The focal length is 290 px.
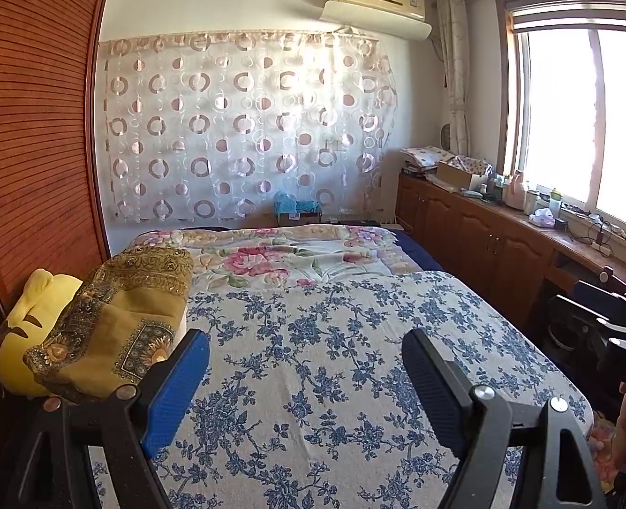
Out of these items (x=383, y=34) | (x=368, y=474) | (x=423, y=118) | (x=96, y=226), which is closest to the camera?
(x=368, y=474)

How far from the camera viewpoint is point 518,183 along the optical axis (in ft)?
4.607

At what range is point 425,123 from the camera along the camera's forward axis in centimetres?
216.4

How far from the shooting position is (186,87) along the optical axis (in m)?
1.636

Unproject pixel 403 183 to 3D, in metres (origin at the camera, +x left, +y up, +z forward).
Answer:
(-0.746, 0.586, 2.271)

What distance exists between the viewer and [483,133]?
1769 millimetres

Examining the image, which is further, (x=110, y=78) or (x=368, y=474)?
(x=110, y=78)

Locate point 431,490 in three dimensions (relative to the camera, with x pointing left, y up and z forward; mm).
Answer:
(-116, -225, 191)

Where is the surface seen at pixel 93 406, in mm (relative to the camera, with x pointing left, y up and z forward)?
(65, -45, 59)

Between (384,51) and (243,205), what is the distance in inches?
65.84

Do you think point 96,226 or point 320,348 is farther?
point 96,226

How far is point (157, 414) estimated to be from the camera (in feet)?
0.208

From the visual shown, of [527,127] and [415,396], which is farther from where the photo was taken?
[527,127]

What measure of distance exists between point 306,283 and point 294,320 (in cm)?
63.6

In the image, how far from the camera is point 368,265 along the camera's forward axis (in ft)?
4.030

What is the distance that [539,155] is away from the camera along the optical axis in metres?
1.405

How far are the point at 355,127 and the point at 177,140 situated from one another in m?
1.309

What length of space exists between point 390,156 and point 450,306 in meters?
1.974

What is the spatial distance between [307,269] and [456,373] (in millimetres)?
1092

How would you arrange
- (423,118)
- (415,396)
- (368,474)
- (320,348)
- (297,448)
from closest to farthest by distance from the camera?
(368,474), (297,448), (415,396), (320,348), (423,118)

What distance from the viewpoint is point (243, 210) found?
83.20 inches

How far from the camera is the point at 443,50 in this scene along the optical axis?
1.721 metres

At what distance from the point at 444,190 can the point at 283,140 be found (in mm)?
1188
